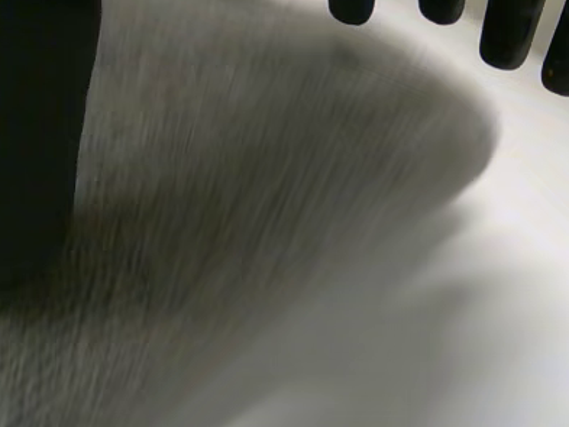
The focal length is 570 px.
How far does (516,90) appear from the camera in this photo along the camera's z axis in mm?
487

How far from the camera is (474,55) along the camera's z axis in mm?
555

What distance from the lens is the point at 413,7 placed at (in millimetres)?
667

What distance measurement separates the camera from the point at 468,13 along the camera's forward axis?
74.7 centimetres

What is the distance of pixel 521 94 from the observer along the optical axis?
0.48 meters
